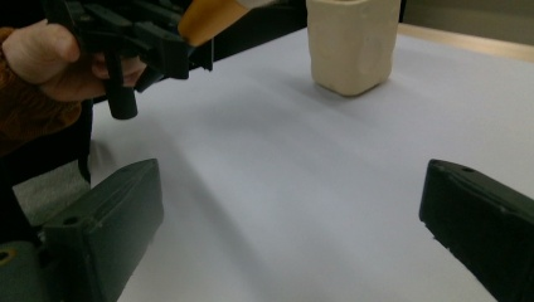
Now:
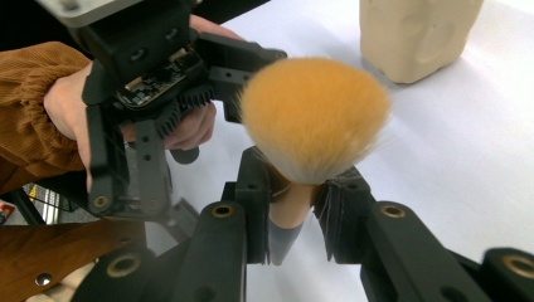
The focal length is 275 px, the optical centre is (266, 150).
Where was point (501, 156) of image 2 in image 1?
[439, 133]
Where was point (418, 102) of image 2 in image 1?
[365, 106]
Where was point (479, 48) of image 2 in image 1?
[402, 73]
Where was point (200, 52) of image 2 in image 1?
moved
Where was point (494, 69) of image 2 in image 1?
[416, 84]
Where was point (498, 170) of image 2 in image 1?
[440, 142]
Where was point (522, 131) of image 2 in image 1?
[448, 116]
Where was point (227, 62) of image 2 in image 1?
moved
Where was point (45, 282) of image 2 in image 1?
out of view
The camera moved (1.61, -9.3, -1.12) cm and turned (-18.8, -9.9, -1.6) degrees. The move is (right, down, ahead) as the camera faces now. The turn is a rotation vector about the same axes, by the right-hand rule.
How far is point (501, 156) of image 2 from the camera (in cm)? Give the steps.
Same point in image 1: (439, 133)
Lens distortion: small
Corrected for the turn = (439, 133) rotated by (18.8, 9.9, 1.6) degrees = (536, 34)
Disparity in y = 34 - 156 = -122 px
Pixels from centre = 34 - 150 = -116 px
Depth = (focal length * move down - pixels from centre * move ahead) / disparity = (275 * (-9.3) - (-116) * (-1.12)) / (-122) = (-2557.5 - 129.92) / (-122) = -2687.42 / (-122) = 22.0 cm
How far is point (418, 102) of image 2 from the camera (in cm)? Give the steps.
Same point in image 1: (365, 106)
Lens distortion: small
Corrected for the turn = (365, 106) rotated by (18.8, 9.9, 1.6) degrees = (443, -1)
Disparity in y = -1 - 102 = -103 px
Pixels from centre = -1 - 150 = -151 px
Depth = (focal length * move down - pixels from centre * move ahead) / disparity = (275 * (-9.3) - (-151) * (-1.12)) / (-103) = (-2557.5 - 169.12) / (-103) = -2726.62 / (-103) = 26.5 cm
